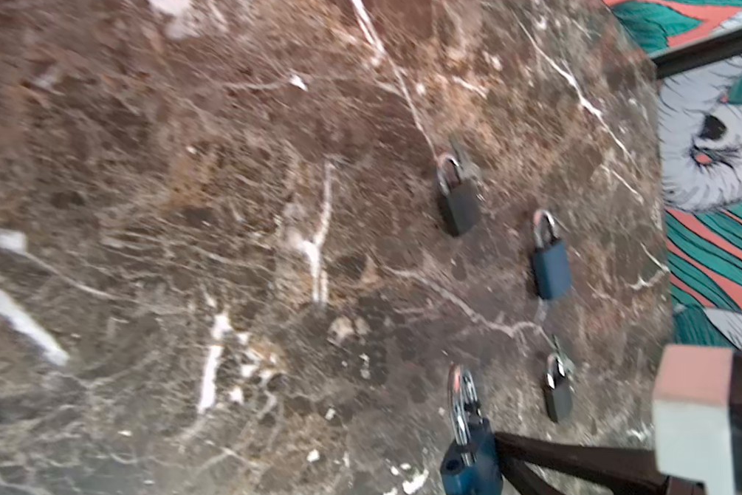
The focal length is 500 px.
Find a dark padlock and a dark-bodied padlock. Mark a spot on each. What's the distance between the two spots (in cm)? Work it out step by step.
Dark padlock: pixel (456, 193), depth ≈ 33.4 cm
Dark-bodied padlock: pixel (550, 249), depth ≈ 42.0 cm
Offset across the image ≈ 9.4 cm
Depth offset = 42.0 − 33.4 = 8.6 cm
Straight-line distance = √(offset across the image² + depth offset²) = √(9.4² + 8.6²) = 12.7 cm
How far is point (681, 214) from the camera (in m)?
0.788
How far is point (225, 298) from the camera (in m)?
0.219
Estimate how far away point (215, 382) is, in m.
0.212
